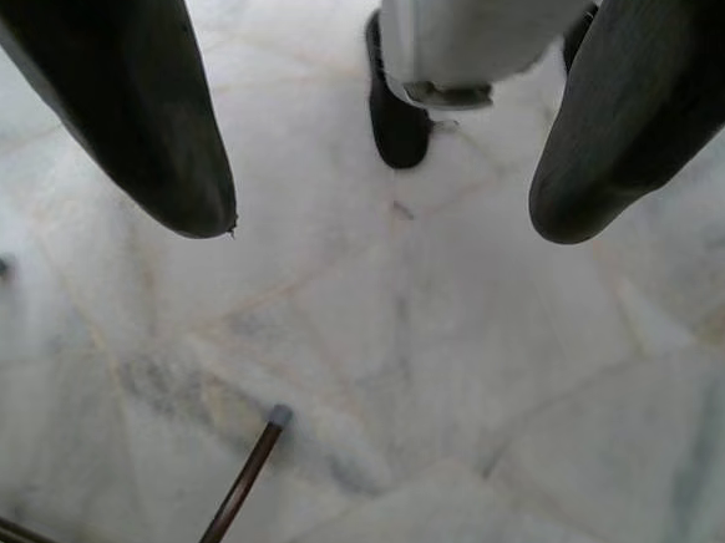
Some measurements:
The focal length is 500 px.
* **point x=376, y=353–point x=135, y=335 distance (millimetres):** 308
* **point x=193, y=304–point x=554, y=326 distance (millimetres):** 469
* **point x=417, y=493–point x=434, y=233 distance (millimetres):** 354
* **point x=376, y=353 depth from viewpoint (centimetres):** 64.4
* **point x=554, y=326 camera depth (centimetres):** 64.7
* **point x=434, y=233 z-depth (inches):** 24.6
